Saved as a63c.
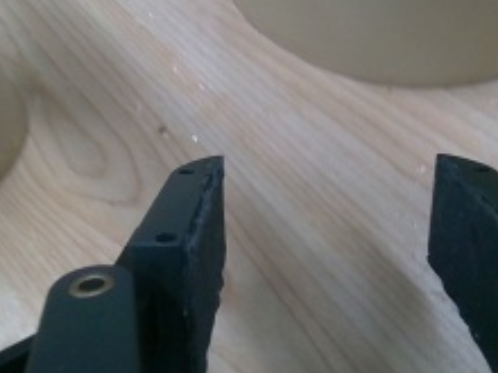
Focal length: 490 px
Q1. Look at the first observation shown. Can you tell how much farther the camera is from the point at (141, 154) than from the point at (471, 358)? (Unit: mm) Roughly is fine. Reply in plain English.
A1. Roughly 33 mm.

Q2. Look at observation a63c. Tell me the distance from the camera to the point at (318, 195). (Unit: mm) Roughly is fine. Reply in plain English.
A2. Around 129 mm.

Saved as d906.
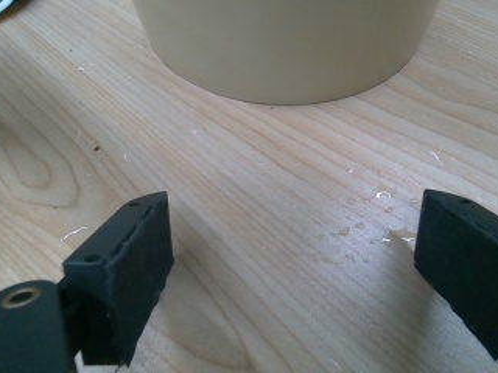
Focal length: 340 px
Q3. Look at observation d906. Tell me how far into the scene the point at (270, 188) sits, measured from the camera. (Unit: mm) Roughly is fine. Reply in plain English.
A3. 115 mm, roughly.

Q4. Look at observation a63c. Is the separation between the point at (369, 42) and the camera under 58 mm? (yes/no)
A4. no

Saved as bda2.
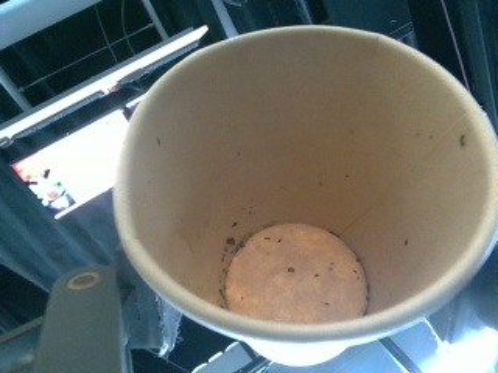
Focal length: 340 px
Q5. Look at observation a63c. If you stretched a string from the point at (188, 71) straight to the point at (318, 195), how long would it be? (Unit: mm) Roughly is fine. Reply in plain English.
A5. It comes to 58 mm.

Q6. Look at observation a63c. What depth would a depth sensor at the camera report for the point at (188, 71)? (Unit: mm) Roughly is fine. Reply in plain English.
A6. I'd estimate 153 mm.

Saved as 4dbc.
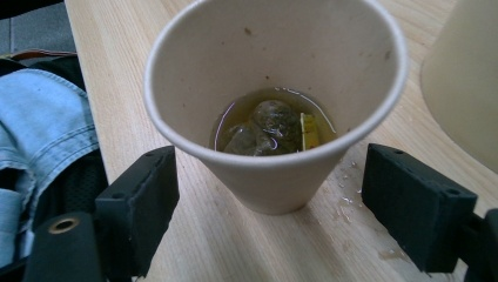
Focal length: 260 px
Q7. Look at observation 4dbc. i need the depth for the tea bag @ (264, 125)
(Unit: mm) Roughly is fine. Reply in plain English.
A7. Around 122 mm.

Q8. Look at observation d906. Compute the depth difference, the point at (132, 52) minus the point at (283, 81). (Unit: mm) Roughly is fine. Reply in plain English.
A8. About 29 mm.

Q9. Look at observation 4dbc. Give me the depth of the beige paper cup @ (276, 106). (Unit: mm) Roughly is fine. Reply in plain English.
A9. That's 123 mm.

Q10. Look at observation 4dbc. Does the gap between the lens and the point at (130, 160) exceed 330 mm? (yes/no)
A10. no

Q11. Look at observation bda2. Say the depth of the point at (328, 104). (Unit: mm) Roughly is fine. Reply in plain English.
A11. The point at (328, 104) sits about 78 mm away.

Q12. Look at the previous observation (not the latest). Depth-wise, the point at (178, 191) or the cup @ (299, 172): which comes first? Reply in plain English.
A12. It looks like the point at (178, 191) is nearer.

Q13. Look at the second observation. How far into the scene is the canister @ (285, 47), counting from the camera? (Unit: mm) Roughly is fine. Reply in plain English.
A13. Close to 112 mm.

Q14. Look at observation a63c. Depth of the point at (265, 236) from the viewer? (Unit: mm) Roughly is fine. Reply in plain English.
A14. 125 mm.

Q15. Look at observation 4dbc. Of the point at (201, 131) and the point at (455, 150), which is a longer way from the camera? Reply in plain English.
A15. The farther one is the point at (455, 150).

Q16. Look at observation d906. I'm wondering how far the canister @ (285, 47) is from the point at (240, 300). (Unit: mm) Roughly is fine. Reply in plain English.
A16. About 82 mm, straight-line.

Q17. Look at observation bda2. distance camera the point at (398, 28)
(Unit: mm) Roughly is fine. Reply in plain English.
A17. The camera is 1514 mm from the point at (398, 28).

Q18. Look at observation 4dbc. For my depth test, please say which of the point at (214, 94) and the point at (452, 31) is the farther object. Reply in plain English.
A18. The point at (452, 31), I'd say.

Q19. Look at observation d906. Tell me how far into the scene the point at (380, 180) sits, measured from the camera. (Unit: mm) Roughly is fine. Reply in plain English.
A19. Estimated at 115 mm.

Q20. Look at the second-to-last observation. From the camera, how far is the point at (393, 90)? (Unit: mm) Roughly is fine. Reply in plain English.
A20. 69 mm, roughly.

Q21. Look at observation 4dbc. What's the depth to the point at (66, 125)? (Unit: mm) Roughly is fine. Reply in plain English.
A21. Looks like 234 mm.

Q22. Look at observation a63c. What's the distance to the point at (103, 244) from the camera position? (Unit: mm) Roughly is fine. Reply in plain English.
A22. 129 mm from the camera.

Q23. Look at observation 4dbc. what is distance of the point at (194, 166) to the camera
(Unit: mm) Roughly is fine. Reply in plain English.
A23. The camera is 148 mm from the point at (194, 166).

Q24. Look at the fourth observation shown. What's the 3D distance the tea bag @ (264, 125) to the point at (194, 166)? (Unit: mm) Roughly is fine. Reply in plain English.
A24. ~52 mm

